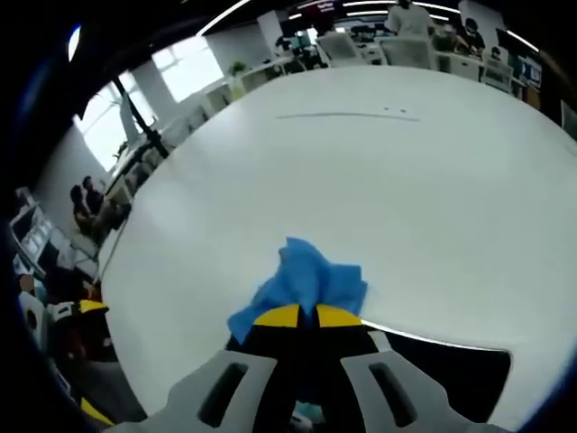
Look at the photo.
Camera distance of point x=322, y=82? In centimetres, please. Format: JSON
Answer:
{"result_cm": 50.9}
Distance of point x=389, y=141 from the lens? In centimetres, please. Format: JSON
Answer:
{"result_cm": 22.4}
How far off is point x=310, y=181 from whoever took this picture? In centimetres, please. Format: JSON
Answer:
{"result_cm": 21.7}
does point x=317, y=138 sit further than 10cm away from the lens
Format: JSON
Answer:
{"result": true}
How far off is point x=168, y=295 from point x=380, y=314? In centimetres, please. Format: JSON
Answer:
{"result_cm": 23.0}
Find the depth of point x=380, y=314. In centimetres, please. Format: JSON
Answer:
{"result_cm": 11.5}
